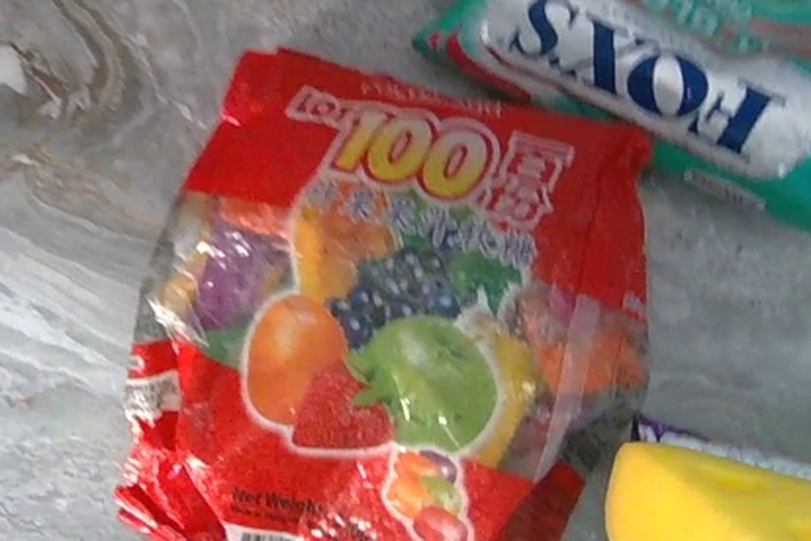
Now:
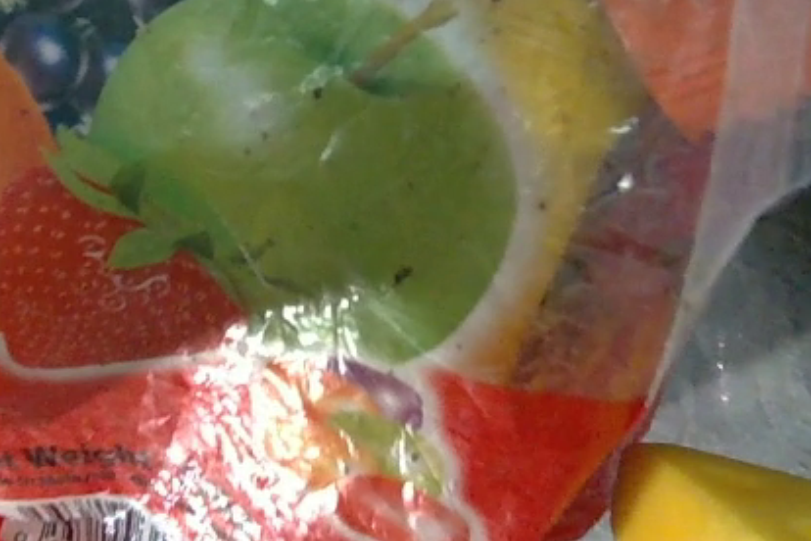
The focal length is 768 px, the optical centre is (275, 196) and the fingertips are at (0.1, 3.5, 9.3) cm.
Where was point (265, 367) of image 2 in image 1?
[397, 454]
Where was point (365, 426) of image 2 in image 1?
[433, 481]
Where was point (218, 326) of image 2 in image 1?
[381, 436]
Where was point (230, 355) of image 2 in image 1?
[383, 449]
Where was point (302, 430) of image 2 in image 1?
[406, 485]
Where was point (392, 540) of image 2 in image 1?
out of view
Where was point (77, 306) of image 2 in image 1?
[330, 419]
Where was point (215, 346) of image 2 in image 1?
[377, 445]
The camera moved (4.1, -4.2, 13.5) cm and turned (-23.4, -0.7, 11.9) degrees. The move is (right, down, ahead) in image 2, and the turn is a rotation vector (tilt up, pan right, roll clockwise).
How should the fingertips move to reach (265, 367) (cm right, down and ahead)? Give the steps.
In image 1: (397, 454)
Lens distortion: small
Corrected for the turn = (397, 454) rotated by (23.4, 0.7, -11.9) degrees = (418, 103)
Disparity in y = 103 − 367 = -264 px
Pixels from centre = 103 − 196 = -93 px
Depth = (focal length × move down − pixels from centre × move ahead) / disparity = (768 × (-4.2) − (-93) × 13.5) / (-264) = (-3225.6 − (-1255.5)) / (-264) = -1970.1 / (-264) = 7.5 cm
Right of the camera = (x − centre x) × depth / focal length = (265 − 275) × 7.5 / 768 = -0.1 cm
Down from the camera = (y − centre y) × depth / focal length = (367 − 196) × 7.5 / 768 = 1.7 cm
From the fingertips = (right, down, depth) − fingertips = (-0.1, 1.7, 7.5) − (0.1, 3.5, 9.3) = (-0.2, -1.8, -1.8) cm
Between the fingers? no
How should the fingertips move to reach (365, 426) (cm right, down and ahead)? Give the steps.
In image 1: (433, 481)
Lens distortion: small
Corrected for the turn = (433, 481) rotated by (23.4, 0.7, -11.9) degrees = (455, 121)
Disparity in y = 121 − 426 = -305 px
Pixels from centre = 121 − 196 = -75 px
Depth = (focal length × move down − pixels from centre × move ahead) / disparity = (768 × (-4.2) − (-75) × 13.5) / (-305) = (-3225.6 − (-1012.5)) / (-305) = -2213.1 / (-305) = 7.3 cm
Right of the camera = (x − centre x) × depth / focal length = (365 − 275) × 7.3 / 768 = 0.9 cm
Down from the camera = (y − centre y) × depth / focal length = (426 − 196) × 7.3 / 768 = 2.2 cm
From the fingertips = (right, down, depth) − fingertips = (0.9, 2.2, 7.3) − (0.1, 3.5, 9.3) = (0.8, -1.3, -2.0) cm
Between the fingers? no
